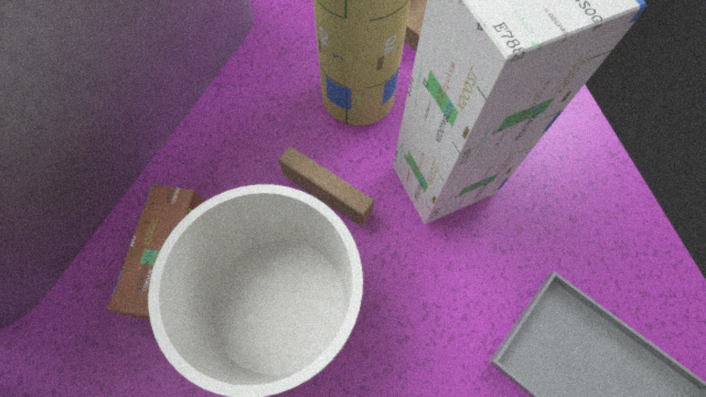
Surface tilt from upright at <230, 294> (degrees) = 90
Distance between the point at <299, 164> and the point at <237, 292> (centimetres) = 8.7
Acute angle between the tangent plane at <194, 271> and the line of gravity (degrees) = 4
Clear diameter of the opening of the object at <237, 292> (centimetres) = 8.8
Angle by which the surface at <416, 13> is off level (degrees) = 0
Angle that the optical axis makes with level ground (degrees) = 67
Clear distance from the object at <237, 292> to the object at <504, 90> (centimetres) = 5.6
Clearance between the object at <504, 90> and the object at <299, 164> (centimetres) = 2.7
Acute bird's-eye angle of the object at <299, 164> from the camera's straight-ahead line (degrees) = 56
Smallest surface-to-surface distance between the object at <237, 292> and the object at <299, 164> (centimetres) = 2.3
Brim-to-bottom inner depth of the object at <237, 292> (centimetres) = 6.5
